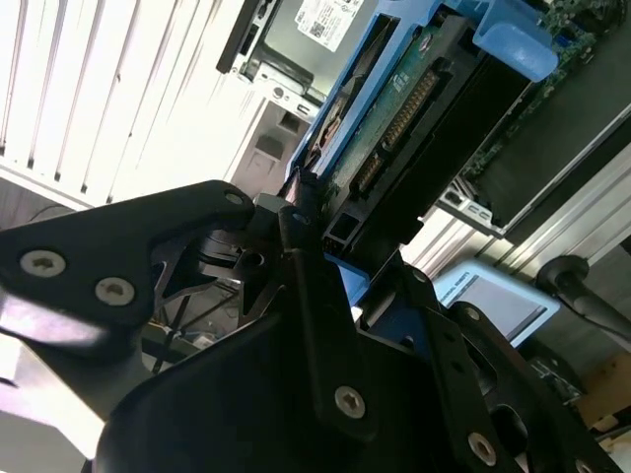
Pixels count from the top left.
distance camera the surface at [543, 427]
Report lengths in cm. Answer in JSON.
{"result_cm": 8.7}
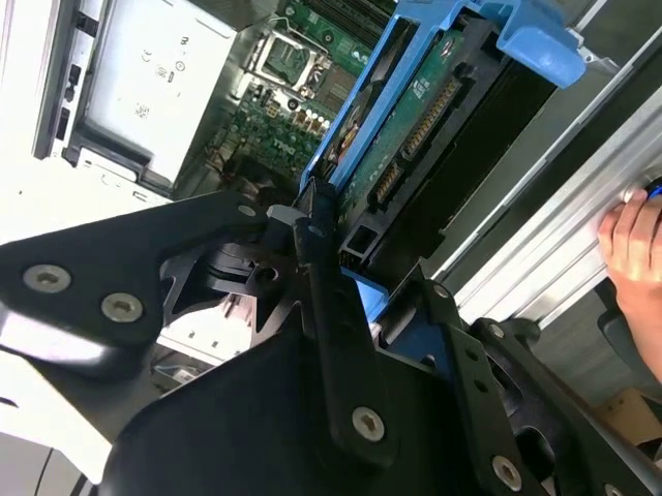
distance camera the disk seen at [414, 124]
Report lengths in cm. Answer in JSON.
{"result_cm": 11.2}
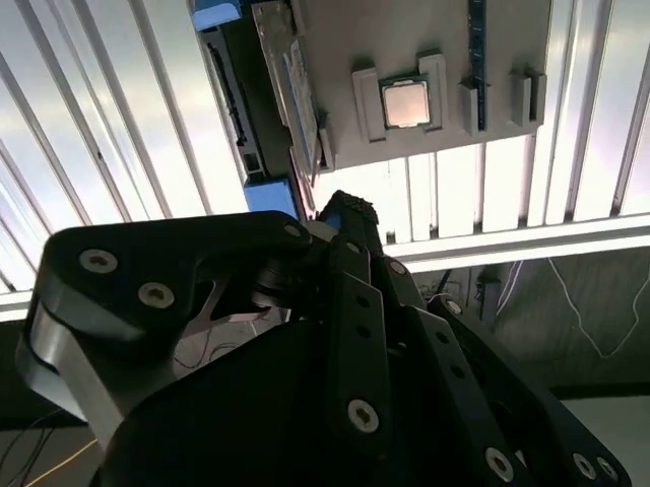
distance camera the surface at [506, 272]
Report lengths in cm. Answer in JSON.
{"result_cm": 141.6}
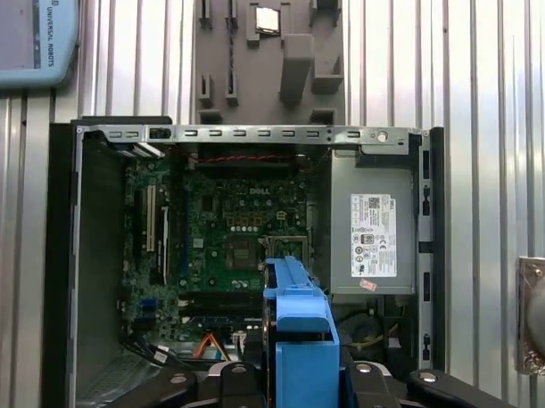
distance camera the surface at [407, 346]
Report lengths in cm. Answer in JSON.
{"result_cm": 32.5}
